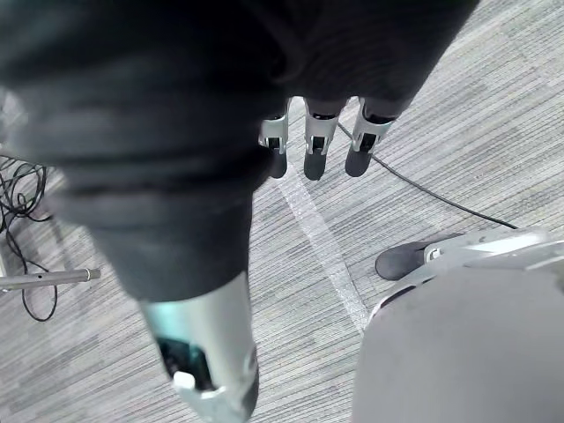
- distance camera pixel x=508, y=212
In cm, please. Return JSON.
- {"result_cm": 50.4}
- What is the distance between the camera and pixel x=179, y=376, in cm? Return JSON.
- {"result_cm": 7.0}
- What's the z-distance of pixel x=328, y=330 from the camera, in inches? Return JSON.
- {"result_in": 23.3}
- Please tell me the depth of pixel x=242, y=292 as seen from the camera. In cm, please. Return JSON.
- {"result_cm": 7.1}
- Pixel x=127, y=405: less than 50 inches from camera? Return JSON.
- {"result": true}
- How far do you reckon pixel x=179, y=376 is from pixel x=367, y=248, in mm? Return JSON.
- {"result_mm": 558}
